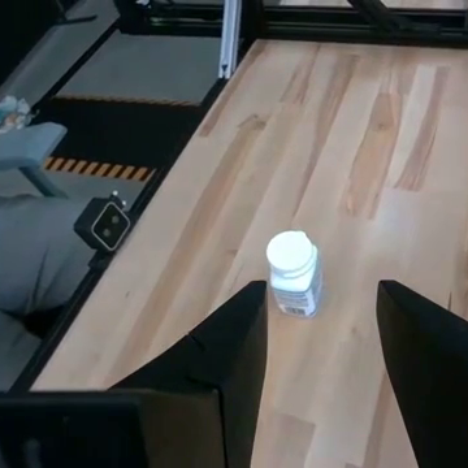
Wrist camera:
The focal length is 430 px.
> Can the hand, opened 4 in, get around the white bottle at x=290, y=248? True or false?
true
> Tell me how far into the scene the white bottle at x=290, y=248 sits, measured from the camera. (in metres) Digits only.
0.356
